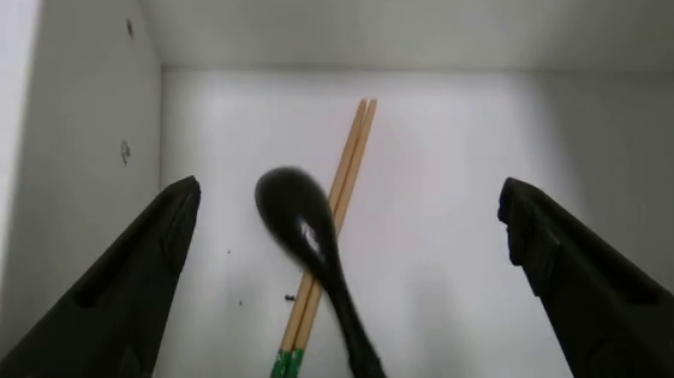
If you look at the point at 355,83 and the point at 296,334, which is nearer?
the point at 296,334

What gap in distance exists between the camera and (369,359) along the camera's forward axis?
0.694 ft

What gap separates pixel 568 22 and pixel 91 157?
0.27m

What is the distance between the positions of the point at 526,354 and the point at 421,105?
17.1 centimetres

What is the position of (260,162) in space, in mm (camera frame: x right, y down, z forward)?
(-48, -16, 241)

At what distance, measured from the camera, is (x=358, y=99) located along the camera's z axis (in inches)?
10.62

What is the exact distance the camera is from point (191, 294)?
212 mm

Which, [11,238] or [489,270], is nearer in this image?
[11,238]

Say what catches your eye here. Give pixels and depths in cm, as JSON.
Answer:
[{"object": "black spoon", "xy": [302, 228], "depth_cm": 21.9}]

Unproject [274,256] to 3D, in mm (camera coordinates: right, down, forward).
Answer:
(-37, 39, 225)

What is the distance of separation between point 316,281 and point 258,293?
0.03 metres

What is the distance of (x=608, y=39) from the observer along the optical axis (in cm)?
26.5

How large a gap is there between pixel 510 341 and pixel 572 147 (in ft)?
0.48

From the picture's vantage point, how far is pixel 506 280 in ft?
0.80

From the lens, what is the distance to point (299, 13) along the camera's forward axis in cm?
22.2

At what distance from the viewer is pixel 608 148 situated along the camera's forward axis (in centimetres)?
28.6

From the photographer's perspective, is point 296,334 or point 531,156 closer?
point 296,334

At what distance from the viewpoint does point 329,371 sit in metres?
0.21
